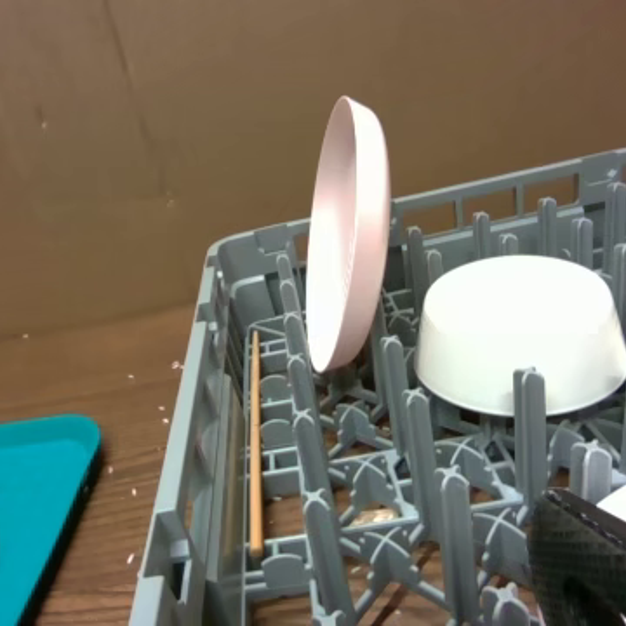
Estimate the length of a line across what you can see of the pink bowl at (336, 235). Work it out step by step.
Actual size: about 15.7 cm
Edge pixels: (336, 365), (361, 104)
Apparent size = sqrt((361 - 336)^2 + (365 - 104)^2) = 262 px
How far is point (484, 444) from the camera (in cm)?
31.1
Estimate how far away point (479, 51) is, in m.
0.509
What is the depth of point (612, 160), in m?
0.459
